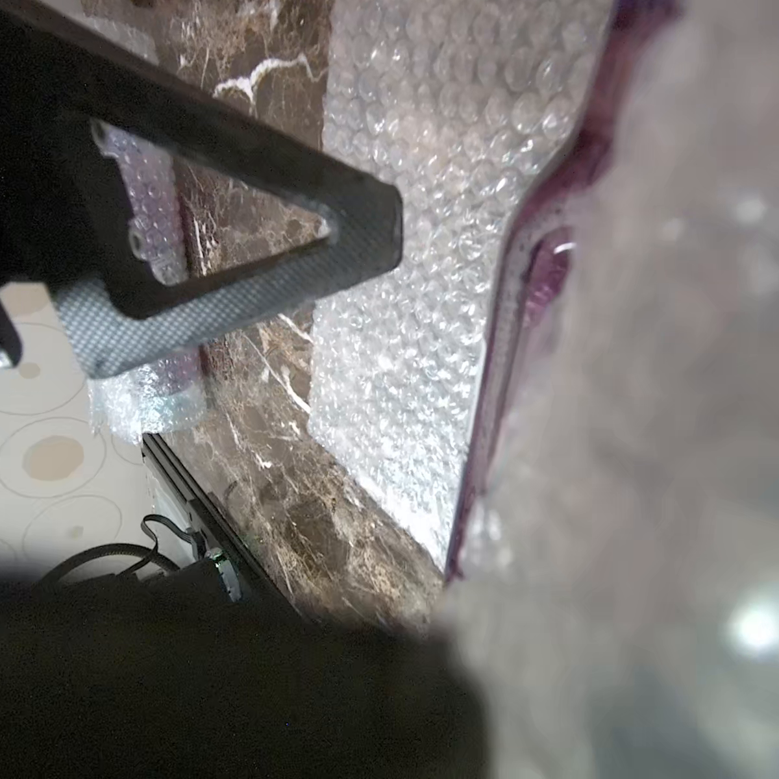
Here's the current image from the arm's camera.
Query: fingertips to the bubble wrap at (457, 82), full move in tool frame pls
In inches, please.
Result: 0.1 inches right, 4.2 inches up and 4.2 inches forward
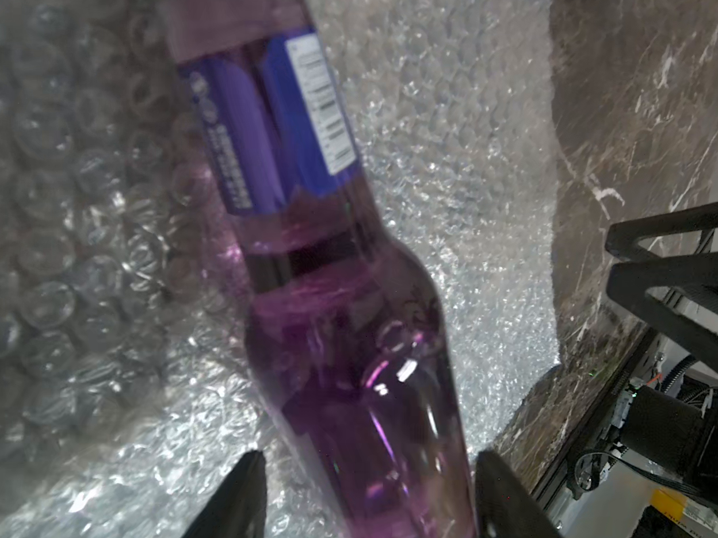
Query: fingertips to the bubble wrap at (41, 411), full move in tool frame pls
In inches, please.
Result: 3.0 inches left, 0.7 inches up and 0.1 inches forward
